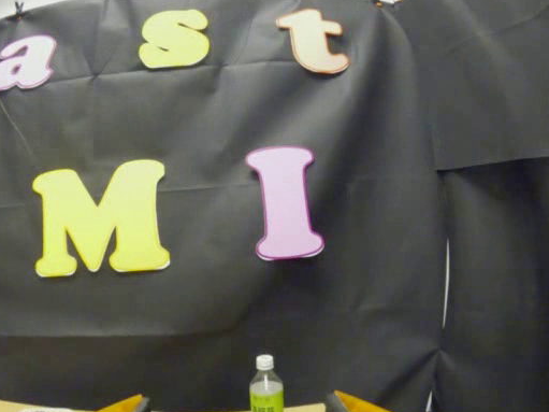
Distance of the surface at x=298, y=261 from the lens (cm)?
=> 81 cm
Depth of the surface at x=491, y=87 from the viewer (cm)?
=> 70 cm
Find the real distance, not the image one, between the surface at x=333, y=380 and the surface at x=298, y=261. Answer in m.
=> 0.36 m
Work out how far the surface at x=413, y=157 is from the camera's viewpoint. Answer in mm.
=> 913 mm
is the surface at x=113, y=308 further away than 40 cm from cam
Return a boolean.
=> true
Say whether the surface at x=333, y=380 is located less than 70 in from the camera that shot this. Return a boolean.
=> true
